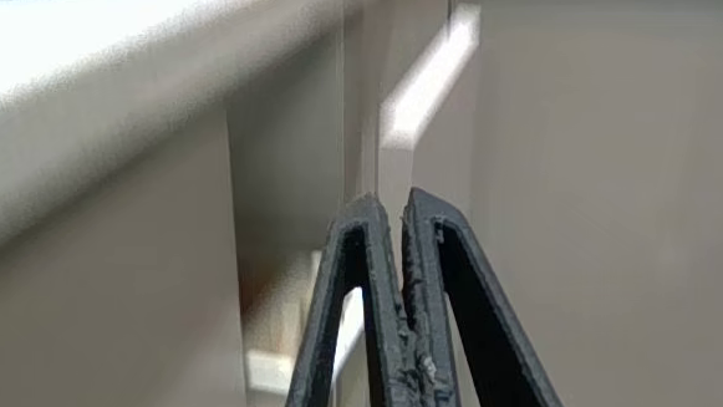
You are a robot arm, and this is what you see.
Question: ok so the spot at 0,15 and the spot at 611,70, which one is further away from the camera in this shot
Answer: the spot at 611,70

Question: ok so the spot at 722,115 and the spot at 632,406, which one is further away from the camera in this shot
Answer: the spot at 632,406

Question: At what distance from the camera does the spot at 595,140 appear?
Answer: 77.1 cm

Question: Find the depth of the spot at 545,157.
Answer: 78.8 cm

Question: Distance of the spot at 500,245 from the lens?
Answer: 83.1 cm

